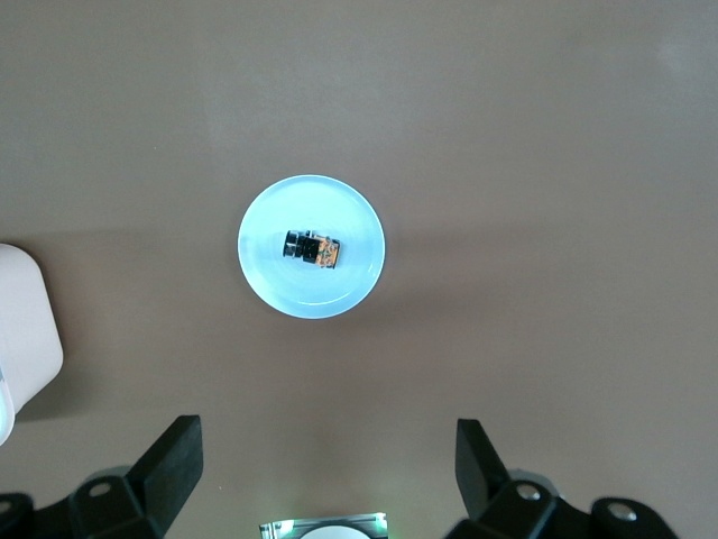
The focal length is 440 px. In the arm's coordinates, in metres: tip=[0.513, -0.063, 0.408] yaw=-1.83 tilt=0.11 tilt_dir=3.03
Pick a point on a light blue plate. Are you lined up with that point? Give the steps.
Light blue plate: pixel (322, 204)
Going straight down, the gripper lands at: (345, 247)
Gap right in the image ≈ -0.027 m
Gap up in the image ≈ 0.055 m
Image right, in the arm's axes = (cos(yaw), sin(yaw)) = (cos(-1.83), sin(-1.83)) = (-0.256, -0.967)
Image up, in the arm's axes = (-sin(yaw), cos(yaw)) = (0.967, -0.256)
Move = gap right × image right + gap up × image up = -0.027 × (-0.256, -0.967) + 0.055 × (0.967, -0.256) = (0.060, 0.012) m
Target = tip + move = (0.513, -0.063) + (0.060, 0.012) = (0.573, -0.051) m
Distance to move = √(0.060² + 0.012²) = 0.061 m
Lined up (within 0.02 m)? 0.061 ≥ 0.02, so no
